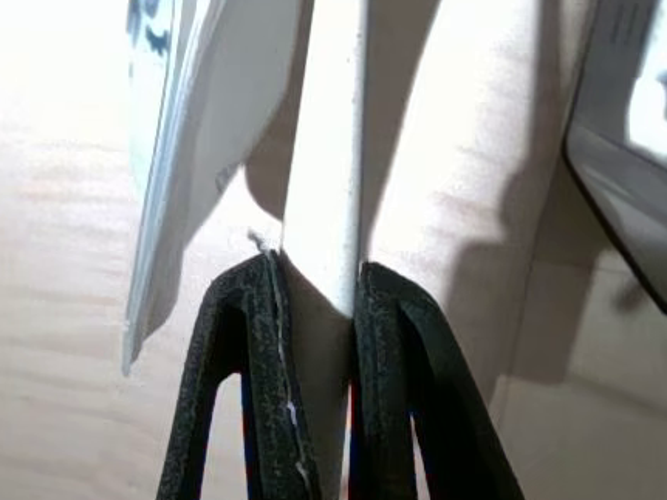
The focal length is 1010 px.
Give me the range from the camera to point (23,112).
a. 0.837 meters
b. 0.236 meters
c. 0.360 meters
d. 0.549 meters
c. 0.360 meters

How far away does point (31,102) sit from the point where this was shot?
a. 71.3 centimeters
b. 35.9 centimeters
b. 35.9 centimeters

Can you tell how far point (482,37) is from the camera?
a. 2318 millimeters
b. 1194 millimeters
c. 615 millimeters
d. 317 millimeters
d. 317 millimeters

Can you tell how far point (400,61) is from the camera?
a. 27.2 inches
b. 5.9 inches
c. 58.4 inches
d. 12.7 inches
d. 12.7 inches

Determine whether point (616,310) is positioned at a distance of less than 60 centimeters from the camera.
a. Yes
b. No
b. No

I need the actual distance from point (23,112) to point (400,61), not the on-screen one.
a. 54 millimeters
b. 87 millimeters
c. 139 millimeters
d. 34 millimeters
c. 139 millimeters

